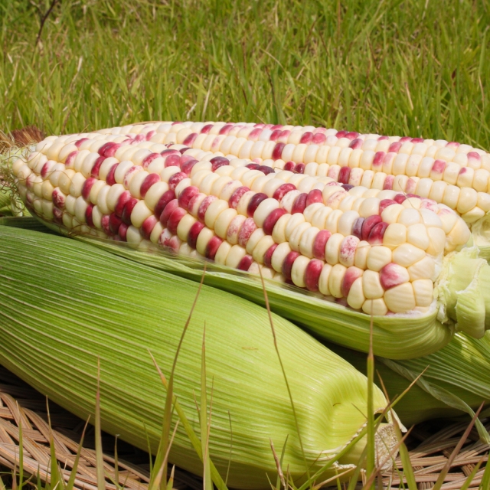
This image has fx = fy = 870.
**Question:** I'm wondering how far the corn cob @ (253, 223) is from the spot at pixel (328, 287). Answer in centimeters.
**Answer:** 3.9

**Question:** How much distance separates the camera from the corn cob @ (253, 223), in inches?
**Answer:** 12.5

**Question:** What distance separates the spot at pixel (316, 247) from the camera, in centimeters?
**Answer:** 29.8

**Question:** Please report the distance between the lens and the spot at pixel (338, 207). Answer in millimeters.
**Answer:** 307

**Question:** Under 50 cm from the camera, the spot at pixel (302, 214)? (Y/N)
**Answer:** Y

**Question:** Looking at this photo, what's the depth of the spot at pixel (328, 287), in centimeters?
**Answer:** 29.8

